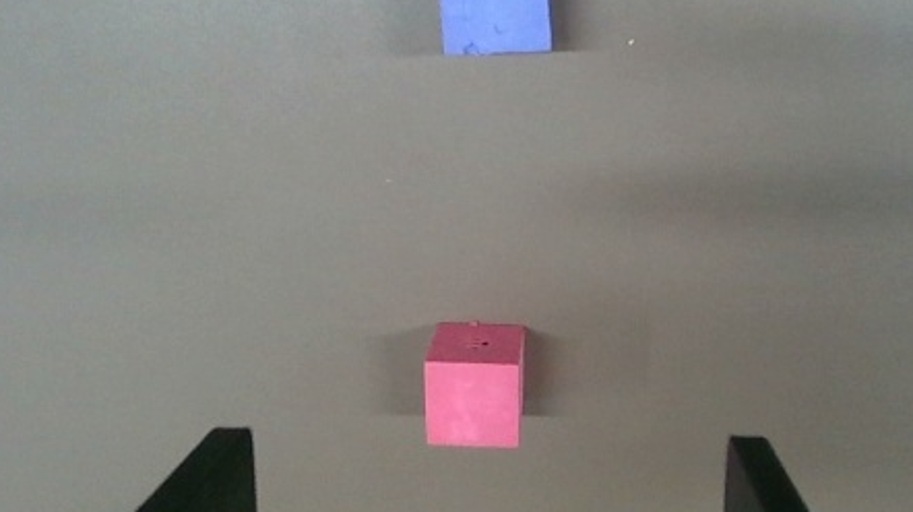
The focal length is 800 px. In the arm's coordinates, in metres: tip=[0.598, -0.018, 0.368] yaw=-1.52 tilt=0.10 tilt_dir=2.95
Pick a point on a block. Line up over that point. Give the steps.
Block: pixel (478, 360)
Spot straight below the gripper: (539, 166)
Gap right in the picture ≈ -0.040 m
Gap up in the picture ≈ -0.116 m
Picture right, in the arm's axes = (cos(yaw), sin(yaw)) = (cos(-1.52), sin(-1.52)) = (0.051, -0.999)
Picture up, in the arm's axes = (-sin(yaw), cos(yaw)) = (0.999, 0.051)
Move = gap right · picture right + gap up · picture up = -0.040 · (0.051, -0.999) + (-0.116) · (0.999, 0.051) = (-0.118, 0.034) m
Target = tip + move = (0.598, -0.018) + (-0.118, 0.034) = (0.480, 0.016) m
Length of the move = √((-0.118)² + 0.034²) = 0.123 m
Lined up before moving (within 0.02 m)? 0.123 ≥ 0.02, so no
